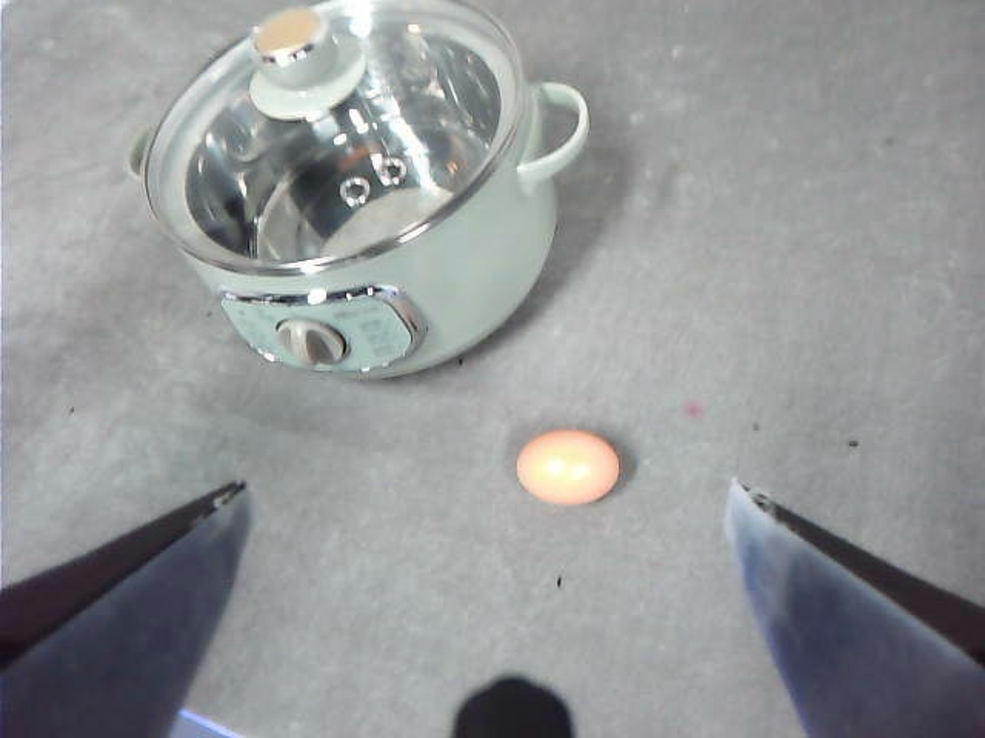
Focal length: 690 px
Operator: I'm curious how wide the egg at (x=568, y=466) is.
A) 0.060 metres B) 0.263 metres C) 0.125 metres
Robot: A)
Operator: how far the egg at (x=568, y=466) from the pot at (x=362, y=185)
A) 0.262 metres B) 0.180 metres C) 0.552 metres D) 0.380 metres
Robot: A)
